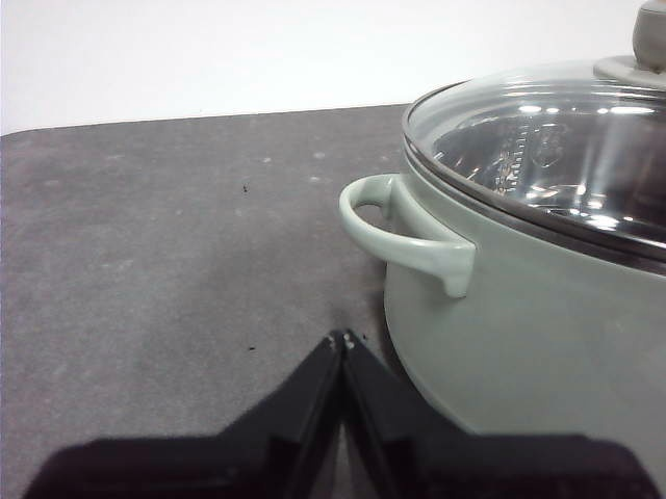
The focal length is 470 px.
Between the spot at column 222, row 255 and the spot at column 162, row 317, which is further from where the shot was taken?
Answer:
The spot at column 222, row 255.
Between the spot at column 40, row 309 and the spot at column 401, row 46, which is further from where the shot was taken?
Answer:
The spot at column 401, row 46.
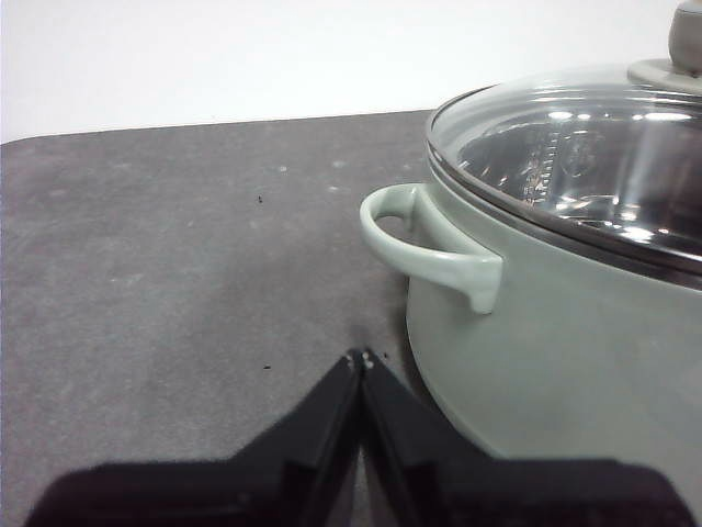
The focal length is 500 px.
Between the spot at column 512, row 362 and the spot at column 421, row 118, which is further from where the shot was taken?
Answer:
The spot at column 421, row 118.
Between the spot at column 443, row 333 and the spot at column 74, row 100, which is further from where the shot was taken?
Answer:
The spot at column 74, row 100.
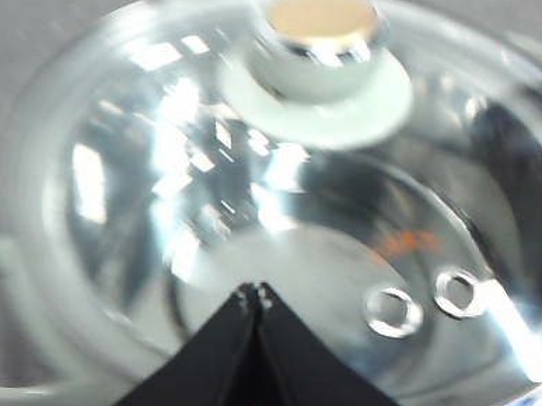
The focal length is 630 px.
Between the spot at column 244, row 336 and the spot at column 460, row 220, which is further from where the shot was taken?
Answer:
The spot at column 460, row 220.
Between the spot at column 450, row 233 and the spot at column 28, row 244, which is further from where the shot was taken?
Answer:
The spot at column 450, row 233.
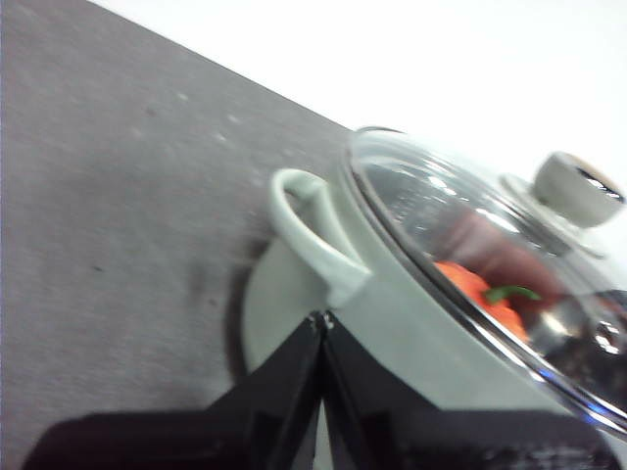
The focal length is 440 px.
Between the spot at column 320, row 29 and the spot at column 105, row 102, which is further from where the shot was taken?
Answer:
The spot at column 320, row 29.
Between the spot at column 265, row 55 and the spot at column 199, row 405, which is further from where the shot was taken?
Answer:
The spot at column 265, row 55.
